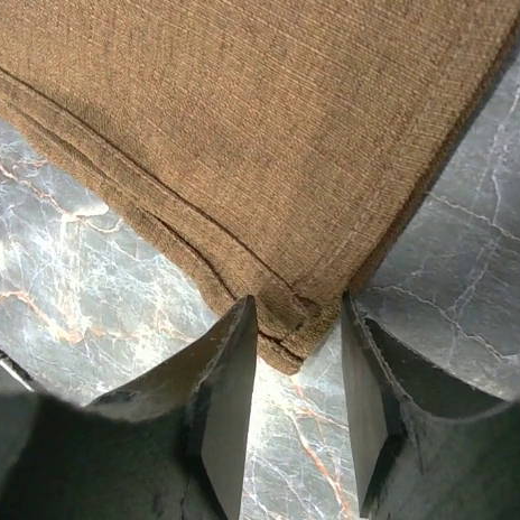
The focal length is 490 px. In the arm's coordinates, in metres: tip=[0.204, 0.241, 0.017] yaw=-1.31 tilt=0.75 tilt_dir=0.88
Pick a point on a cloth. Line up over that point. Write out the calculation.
Cloth: at (251, 105)
Spot straight below the gripper: (310, 298)
Offset right in the picture ~ -0.019 m
Offset up in the picture ~ 0.059 m
Picture right, in the arm's axes = (cos(yaw), sin(yaw)) = (cos(-1.31), sin(-1.31)) = (0.258, -0.966)
Picture up, in the arm's axes = (-sin(yaw), cos(yaw)) = (0.966, 0.258)
Move = offset right * picture right + offset up * picture up = -0.019 * (0.258, -0.966) + 0.059 * (0.966, 0.258) = (0.052, 0.034) m
Target = tip + move = (0.204, 0.241) + (0.052, 0.034) = (0.256, 0.275) m
Distance to move = sqrt(0.052**2 + 0.034**2) = 0.062 m
Already lined up (within 0.02 m)? 0.062 >= 0.02, so no
